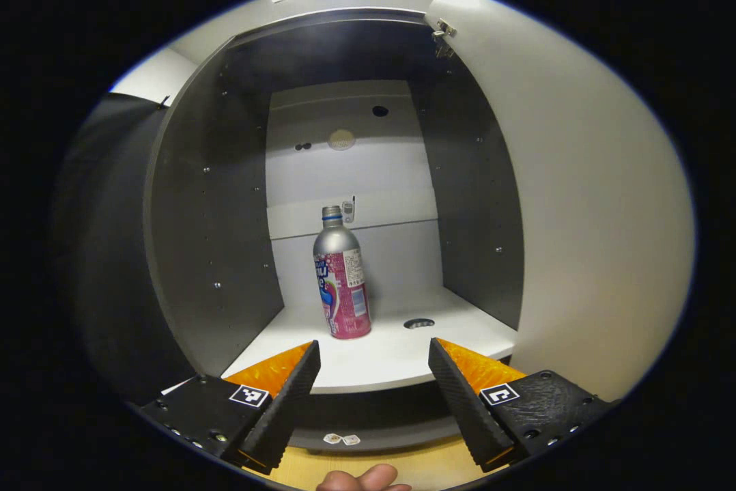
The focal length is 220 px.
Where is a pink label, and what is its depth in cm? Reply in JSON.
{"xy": [342, 280], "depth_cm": 25.8}
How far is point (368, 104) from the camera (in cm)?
41.1
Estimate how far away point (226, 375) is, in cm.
15.6
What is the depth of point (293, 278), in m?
0.42
